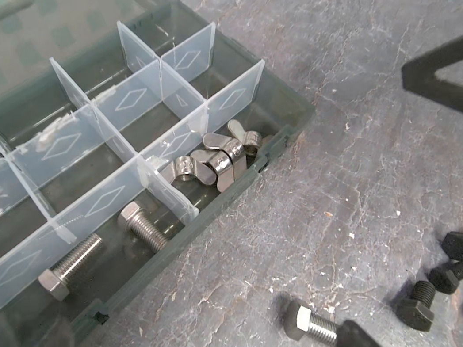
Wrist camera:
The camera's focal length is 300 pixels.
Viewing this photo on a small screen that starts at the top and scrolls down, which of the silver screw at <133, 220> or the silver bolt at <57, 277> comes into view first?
the silver screw

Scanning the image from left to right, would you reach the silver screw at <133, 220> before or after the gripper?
before

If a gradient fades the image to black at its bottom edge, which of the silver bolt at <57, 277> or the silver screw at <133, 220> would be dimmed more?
the silver bolt

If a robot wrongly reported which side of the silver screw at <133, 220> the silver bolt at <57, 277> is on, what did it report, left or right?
right

